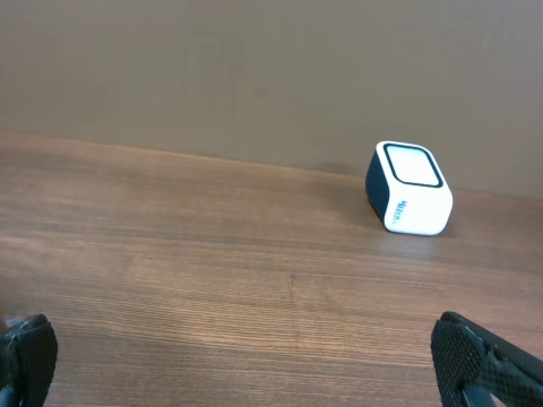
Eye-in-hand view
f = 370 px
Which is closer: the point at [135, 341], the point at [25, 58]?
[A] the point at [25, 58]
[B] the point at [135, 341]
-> B
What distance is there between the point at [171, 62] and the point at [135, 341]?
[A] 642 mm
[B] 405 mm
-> B
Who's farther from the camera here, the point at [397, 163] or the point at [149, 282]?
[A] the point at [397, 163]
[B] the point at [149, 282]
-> A
